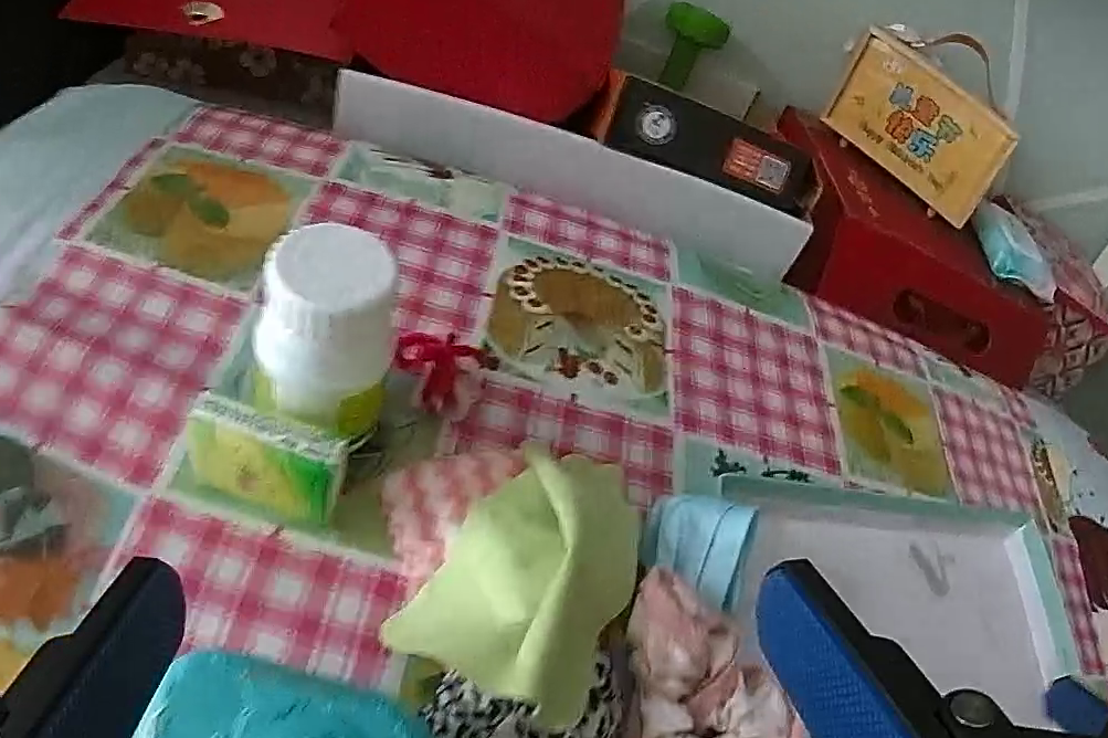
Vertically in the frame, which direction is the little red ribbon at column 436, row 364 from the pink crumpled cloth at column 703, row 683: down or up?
up

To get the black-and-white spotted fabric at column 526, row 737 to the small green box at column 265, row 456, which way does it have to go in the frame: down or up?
up

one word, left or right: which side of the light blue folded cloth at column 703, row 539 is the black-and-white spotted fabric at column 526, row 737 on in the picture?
left

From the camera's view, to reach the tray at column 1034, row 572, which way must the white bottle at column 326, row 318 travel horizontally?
right

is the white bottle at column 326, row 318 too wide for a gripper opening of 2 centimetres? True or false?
true

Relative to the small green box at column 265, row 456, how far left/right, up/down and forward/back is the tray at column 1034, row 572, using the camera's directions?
47.1 centimetres right, 10.6 centimetres down and 7.5 centimetres forward

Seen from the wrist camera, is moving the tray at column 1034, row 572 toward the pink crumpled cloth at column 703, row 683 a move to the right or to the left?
left

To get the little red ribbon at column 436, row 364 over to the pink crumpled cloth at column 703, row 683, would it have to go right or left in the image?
right

